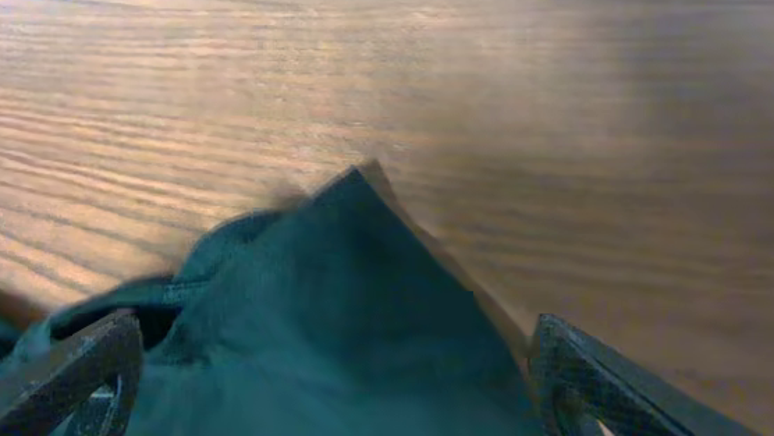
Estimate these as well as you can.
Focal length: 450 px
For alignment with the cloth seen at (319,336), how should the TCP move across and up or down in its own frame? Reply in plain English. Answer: The in-plane displacement from the gripper axis to the cloth seen at (319,336) amounts to 1 centimetre left and 5 centimetres down.
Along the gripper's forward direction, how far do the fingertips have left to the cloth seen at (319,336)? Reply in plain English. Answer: Along the gripper's pointing direction, the cloth seen at (319,336) lies ahead of the fingertips by 6 centimetres.
